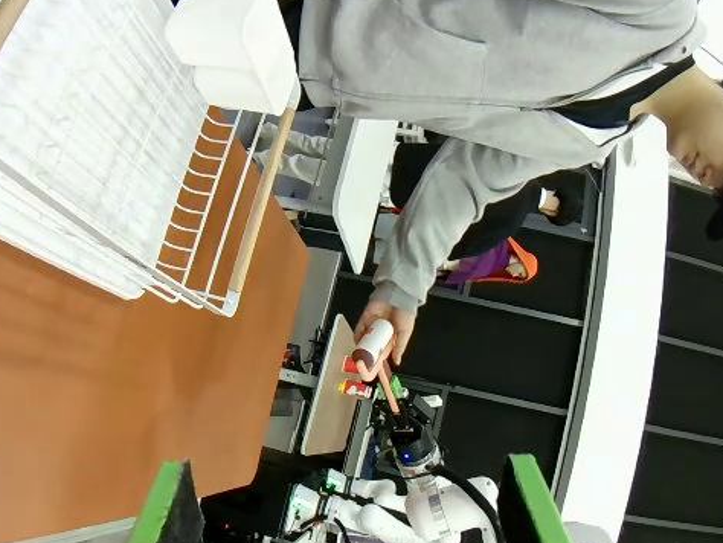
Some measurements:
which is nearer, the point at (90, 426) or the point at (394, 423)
The point at (90, 426).
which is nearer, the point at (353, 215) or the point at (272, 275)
The point at (272, 275).
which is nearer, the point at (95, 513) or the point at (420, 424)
The point at (95, 513).
